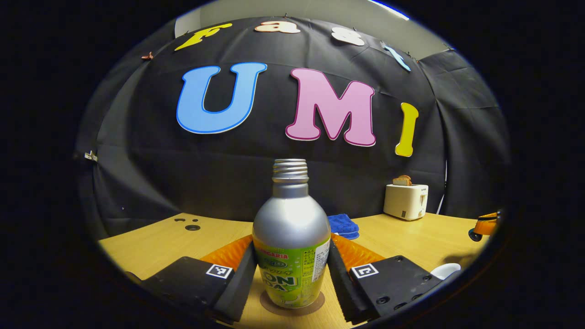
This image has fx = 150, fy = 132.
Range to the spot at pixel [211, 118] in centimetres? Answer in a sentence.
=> The picture puts the spot at pixel [211, 118] at a depth of 38.4 cm.
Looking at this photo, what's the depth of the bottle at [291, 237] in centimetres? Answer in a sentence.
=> The camera sees the bottle at [291, 237] at a depth of 8.3 cm.
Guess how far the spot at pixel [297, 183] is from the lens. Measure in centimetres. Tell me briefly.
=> The depth of the spot at pixel [297, 183] is 9.9 cm.
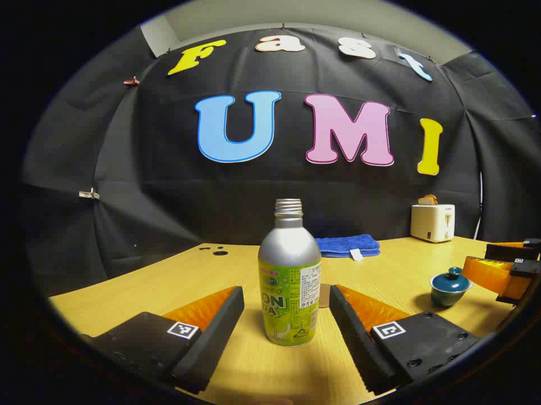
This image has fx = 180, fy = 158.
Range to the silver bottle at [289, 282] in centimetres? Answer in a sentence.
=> The picture puts the silver bottle at [289, 282] at a depth of 13.9 cm.
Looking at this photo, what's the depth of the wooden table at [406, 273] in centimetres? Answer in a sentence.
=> The camera sees the wooden table at [406, 273] at a depth of 28.1 cm.
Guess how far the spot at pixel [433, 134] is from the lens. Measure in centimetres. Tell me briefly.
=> The depth of the spot at pixel [433, 134] is 45.7 cm.
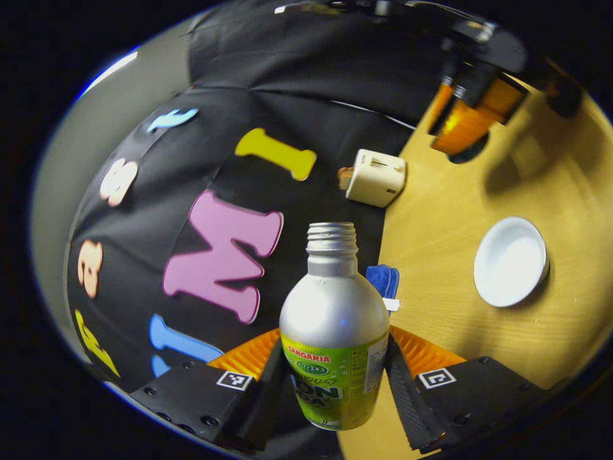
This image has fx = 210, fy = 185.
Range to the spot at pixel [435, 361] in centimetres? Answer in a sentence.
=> The picture puts the spot at pixel [435, 361] at a depth of 6.9 cm.
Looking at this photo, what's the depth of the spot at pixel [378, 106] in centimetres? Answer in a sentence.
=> The camera sees the spot at pixel [378, 106] at a depth of 60.2 cm.
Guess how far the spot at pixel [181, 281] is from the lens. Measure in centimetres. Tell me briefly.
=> The depth of the spot at pixel [181, 281] is 44.7 cm.
